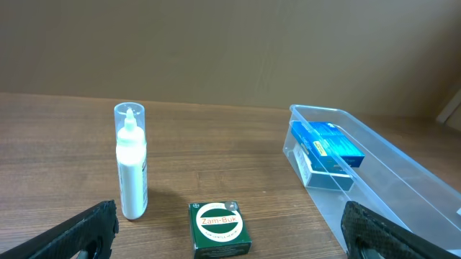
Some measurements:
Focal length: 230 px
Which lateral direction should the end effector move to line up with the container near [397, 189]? right
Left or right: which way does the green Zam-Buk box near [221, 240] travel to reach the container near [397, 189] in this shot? right
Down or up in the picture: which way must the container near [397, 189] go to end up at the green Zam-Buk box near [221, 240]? down
